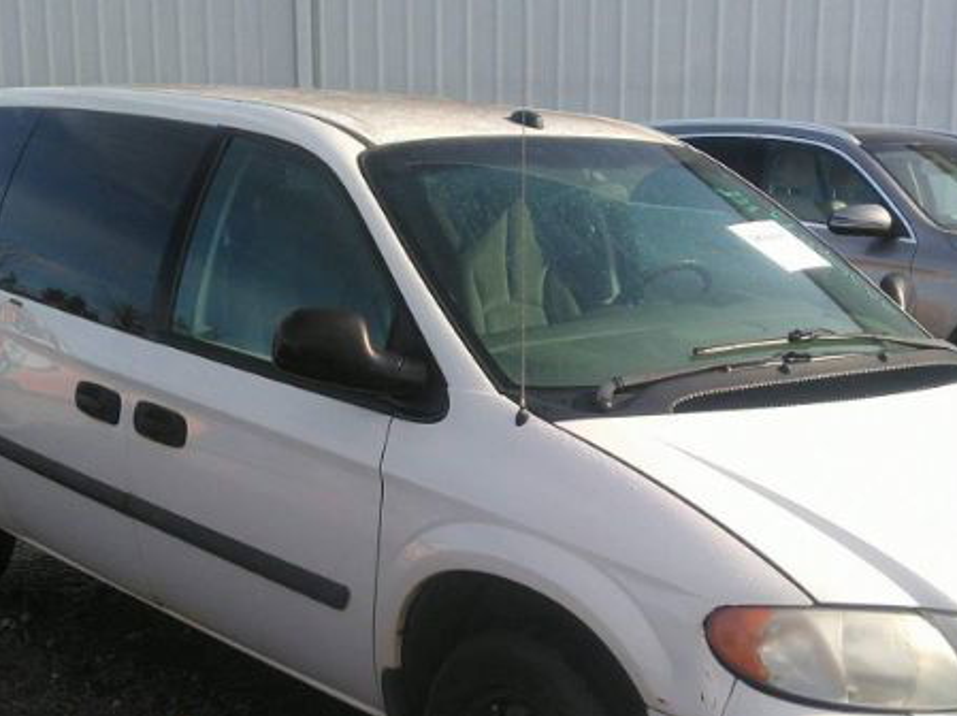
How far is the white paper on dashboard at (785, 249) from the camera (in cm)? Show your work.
Edges: (729, 226), (831, 265)
Real size ≈ 29.7 cm
Size in the image = sqrt((831 - 729)^2 + (265 - 226)^2) = 109 px
Focal length ≈ 1670 px
Distance from the camera = focal length * real size / size in the image = 1670 * 29.7 / 109 = 455.0 cm
